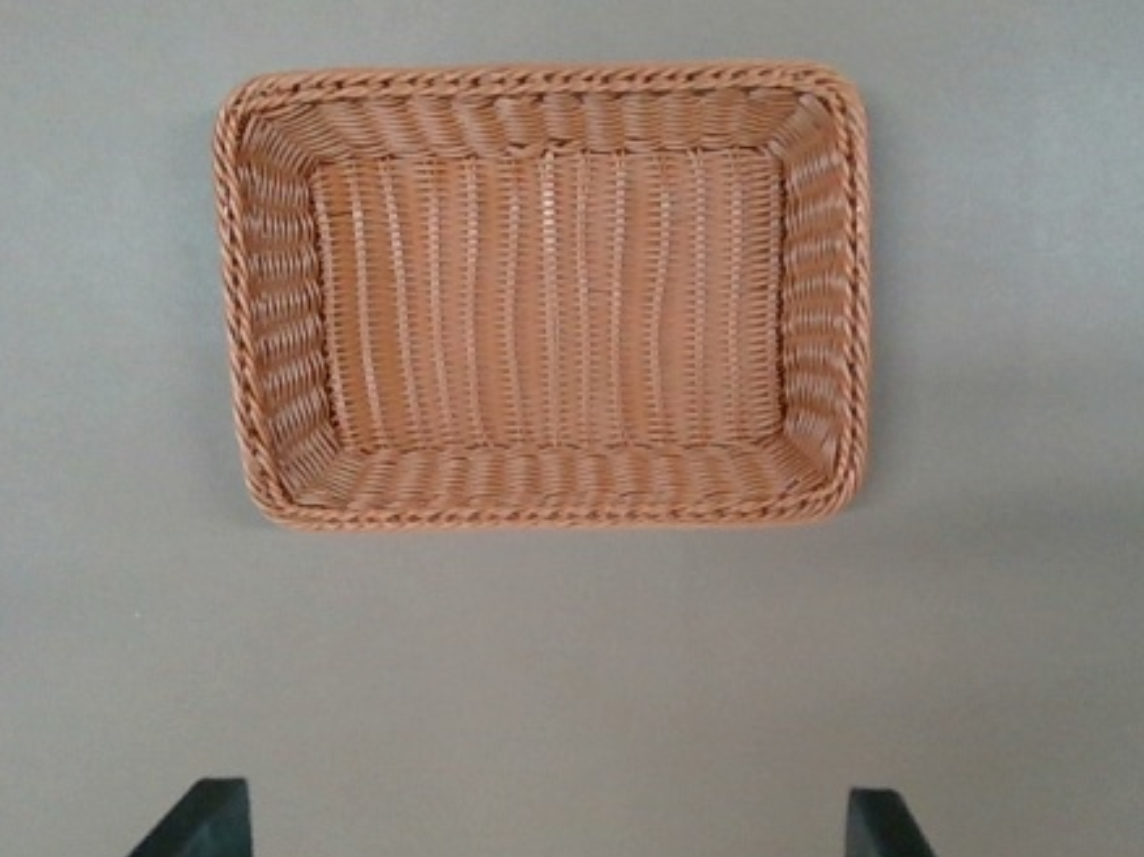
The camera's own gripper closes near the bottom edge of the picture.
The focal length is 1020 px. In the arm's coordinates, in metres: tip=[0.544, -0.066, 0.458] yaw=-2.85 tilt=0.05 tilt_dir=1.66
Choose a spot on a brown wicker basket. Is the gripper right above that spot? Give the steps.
Brown wicker basket: pixel (544, 87)
Spot straight below the gripper: (604, 467)
Gap right in the picture ≈ -0.027 m
Gap up in the picture ≈ 0.208 m
Picture right, in the arm's axes = (cos(yaw), sin(yaw)) = (cos(-2.85), sin(-2.85)) = (-0.958, -0.287)
Picture up, in the arm's axes = (-sin(yaw), cos(yaw)) = (0.287, -0.958)
Move = gap right · picture right + gap up · picture up = -0.027 · (-0.958, -0.287) + 0.208 · (0.287, -0.958) = (0.086, -0.192) m
New position = tip + move = (0.544, -0.066) + (0.086, -0.192) = (0.630, -0.258) m
Length of the move = √(0.086² + (-0.192)²) = 0.210 m
Lined up (within 0.02 m)? 0.210 ≥ 0.02, so no
